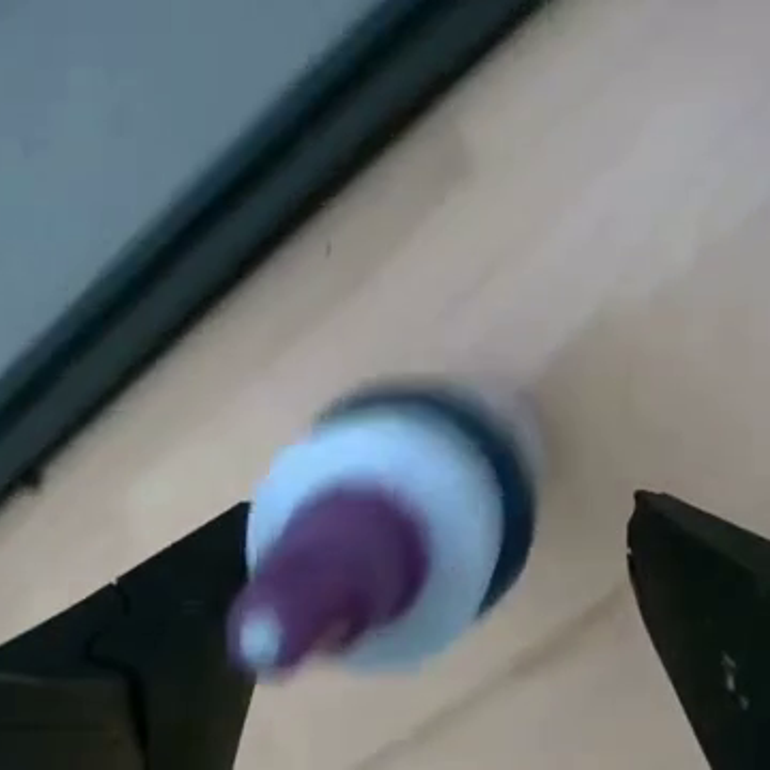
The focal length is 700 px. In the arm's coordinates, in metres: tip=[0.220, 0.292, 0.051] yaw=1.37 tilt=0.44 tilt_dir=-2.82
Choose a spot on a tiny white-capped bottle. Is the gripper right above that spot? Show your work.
Tiny white-capped bottle: at (392, 499)
Going straight down, the gripper lands at: (446, 513)
Offset right in the image ≈ 0.001 m
Offset up in the image ≈ 0.007 m
Image right, in the arm's axes = (cos(yaw), sin(yaw)) = (cos(1.37), sin(1.37)) = (0.199, 0.980)
Image up, in the arm's axes = (-sin(yaw), cos(yaw)) = (-0.980, 0.199)
Move = offset right × image right + offset up × image up = 0.001 × (0.199, 0.980) + 0.007 × (-0.980, 0.199) = (-0.007, 0.002) m
Target = tip + move = (0.220, 0.292) + (-0.007, 0.002) = (0.213, 0.294) m
Length of the move = √((-0.007)² + 0.002²) = 0.007 m
Lined up (within 0.02 m)? 0.007 < 0.02, so yes
